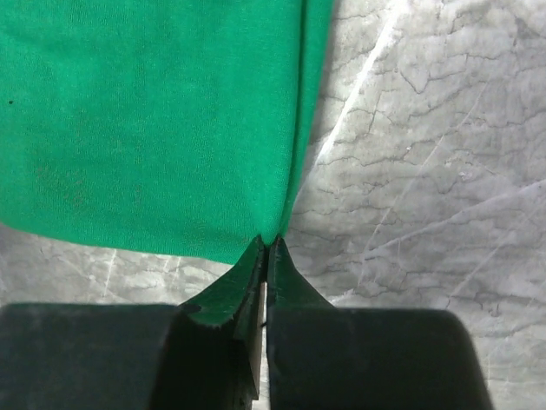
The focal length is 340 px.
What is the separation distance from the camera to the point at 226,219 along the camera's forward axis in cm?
14.9

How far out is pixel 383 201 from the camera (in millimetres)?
131

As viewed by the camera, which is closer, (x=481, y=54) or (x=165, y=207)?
(x=481, y=54)

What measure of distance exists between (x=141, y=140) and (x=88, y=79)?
32 millimetres

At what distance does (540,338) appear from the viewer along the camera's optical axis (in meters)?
0.134

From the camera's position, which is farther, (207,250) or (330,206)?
(207,250)

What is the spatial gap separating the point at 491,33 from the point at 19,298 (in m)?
0.283

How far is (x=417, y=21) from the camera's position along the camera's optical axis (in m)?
0.107

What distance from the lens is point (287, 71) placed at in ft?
0.387

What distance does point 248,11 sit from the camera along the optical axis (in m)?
0.116

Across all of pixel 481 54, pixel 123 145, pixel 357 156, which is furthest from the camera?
pixel 123 145

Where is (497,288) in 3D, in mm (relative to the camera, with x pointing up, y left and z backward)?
(-33, -89, -131)

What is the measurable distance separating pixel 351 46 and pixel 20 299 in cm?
24.5

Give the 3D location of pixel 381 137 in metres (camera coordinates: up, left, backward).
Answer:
(0.024, -0.039, -0.123)

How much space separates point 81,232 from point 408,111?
6.35 inches

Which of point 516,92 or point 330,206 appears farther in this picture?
point 330,206

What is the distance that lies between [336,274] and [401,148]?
61 mm

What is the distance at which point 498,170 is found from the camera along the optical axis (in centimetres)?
11.6

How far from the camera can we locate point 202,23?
0.121m

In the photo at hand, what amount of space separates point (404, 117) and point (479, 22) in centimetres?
3.5

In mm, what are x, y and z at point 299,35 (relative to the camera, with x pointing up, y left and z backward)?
(57, -9, -114)

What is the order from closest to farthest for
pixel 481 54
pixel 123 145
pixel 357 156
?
pixel 481 54 < pixel 357 156 < pixel 123 145

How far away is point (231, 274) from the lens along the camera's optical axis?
10.2 centimetres
